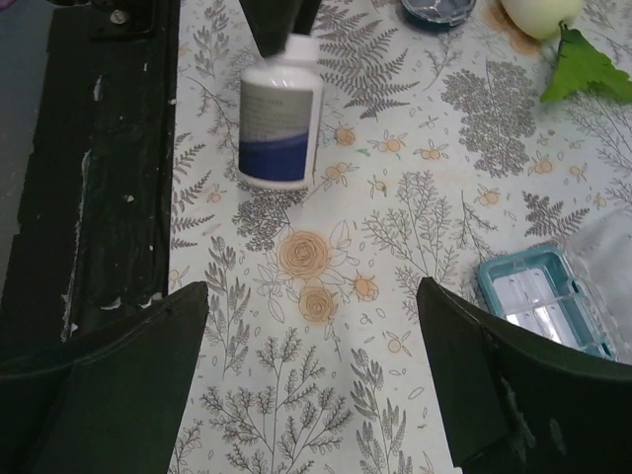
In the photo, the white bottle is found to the left of the gripper.
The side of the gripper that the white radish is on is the right.
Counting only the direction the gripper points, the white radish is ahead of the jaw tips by 0.307 metres.
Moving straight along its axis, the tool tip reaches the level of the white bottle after 0.117 metres.
